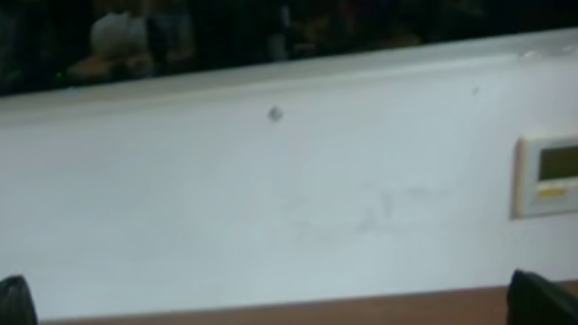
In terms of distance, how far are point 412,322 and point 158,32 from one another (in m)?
0.577

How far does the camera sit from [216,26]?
2.131ft

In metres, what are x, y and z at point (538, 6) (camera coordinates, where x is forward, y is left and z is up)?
(0.652, -0.343, 0.216)

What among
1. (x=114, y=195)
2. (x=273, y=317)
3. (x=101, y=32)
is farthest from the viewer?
(x=273, y=317)

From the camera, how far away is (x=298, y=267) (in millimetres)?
780

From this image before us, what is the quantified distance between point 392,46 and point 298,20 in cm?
14.0

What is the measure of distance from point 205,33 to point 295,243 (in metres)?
0.353

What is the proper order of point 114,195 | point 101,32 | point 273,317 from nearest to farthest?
point 101,32, point 114,195, point 273,317

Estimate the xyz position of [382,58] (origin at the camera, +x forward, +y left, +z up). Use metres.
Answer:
(0.666, -0.131, 0.148)

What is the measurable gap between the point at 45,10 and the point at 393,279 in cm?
67.5

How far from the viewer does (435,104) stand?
0.662 m

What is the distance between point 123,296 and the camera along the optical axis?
79.8 centimetres

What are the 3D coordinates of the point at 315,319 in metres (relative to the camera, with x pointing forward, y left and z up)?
(0.765, -0.041, -0.248)

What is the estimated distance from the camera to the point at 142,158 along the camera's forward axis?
2.258ft

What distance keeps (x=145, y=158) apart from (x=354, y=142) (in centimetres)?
30.9

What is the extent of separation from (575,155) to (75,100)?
2.361ft

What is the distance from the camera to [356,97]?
65.6 centimetres

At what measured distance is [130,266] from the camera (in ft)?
2.533

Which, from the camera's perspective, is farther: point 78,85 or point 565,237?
point 565,237

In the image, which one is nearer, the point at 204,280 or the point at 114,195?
the point at 114,195

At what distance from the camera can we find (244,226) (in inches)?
29.28

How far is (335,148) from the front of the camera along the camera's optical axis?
27.09 inches

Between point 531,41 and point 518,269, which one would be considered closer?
point 531,41
